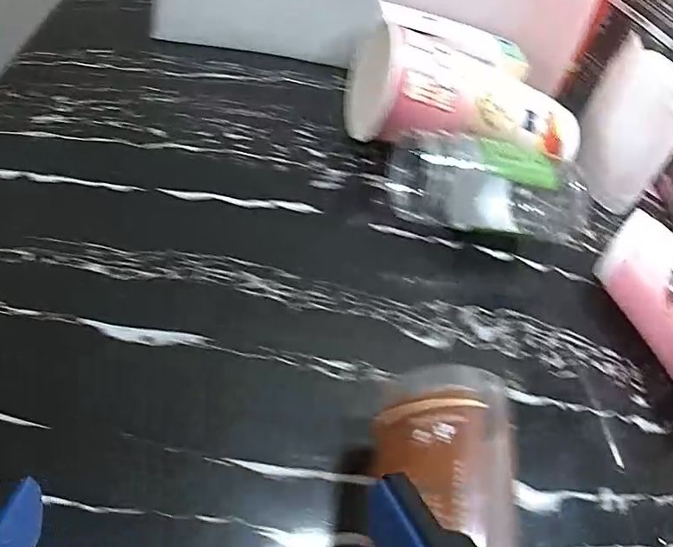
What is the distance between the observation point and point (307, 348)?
10.27 inches

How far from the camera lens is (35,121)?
1.026 feet

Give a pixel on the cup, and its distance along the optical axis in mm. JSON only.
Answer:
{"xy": [446, 476], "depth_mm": 179}

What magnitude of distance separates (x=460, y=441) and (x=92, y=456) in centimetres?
15.1

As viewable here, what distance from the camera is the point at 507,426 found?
203 millimetres

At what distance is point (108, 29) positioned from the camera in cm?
40.4

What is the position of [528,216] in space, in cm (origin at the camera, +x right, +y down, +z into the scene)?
(12.3, -3.7, 32.1)

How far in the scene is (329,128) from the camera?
37.5 centimetres

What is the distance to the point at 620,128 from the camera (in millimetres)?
384

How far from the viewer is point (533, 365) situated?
29.6 cm

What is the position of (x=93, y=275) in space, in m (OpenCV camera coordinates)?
(-0.124, -0.001, 0.253)

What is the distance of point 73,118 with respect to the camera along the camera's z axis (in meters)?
0.322

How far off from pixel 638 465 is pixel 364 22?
37.6 centimetres

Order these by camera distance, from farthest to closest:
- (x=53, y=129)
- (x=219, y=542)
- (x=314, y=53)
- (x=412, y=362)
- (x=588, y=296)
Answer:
(x=314, y=53) → (x=588, y=296) → (x=53, y=129) → (x=412, y=362) → (x=219, y=542)

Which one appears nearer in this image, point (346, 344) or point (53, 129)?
point (346, 344)

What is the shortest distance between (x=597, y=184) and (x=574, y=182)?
0.385ft

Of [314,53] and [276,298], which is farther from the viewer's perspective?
[314,53]

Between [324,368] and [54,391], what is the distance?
12.9 centimetres
